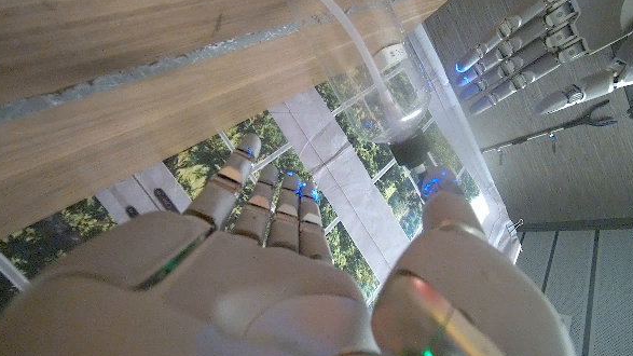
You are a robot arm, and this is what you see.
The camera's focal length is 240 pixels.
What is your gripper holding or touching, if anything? A clear container with a black cap
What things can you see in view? I can see robot hands, a clear container with a black cap and a tube, a wooden surface, and a covering with a leafy green pattern.
Need the closer of the spot at pixel [415, 25] and the spot at pixel [347, 217] to the camera. That's the spot at pixel [347, 217].
Report the depth value at the spot at pixel [572, 85]. Report lengths in centimeters. Close to 26.4 centimetres.
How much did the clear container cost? I can't tell from a photo
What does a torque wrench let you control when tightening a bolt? How much torque is applied
Estimate the camera's range to the bottle near [403, 92]. Report lengths in centimeters. Roughly 18.5 centimetres from the viewpoint.
Determine whether the spot at pixel [574, 121] is positioned at a distance of less than 300 centimetres from the camera. Yes.
